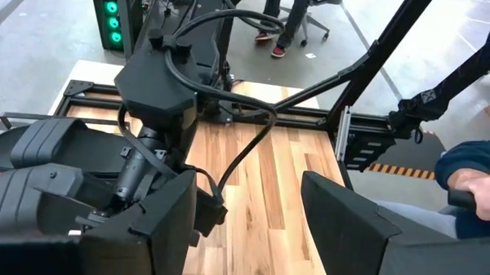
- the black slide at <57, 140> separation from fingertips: 38.4 centimetres
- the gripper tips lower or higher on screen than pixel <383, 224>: higher
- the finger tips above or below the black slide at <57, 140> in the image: below
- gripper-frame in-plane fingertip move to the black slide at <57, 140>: 26.6 centimetres to the left, then 7.9 centimetres down
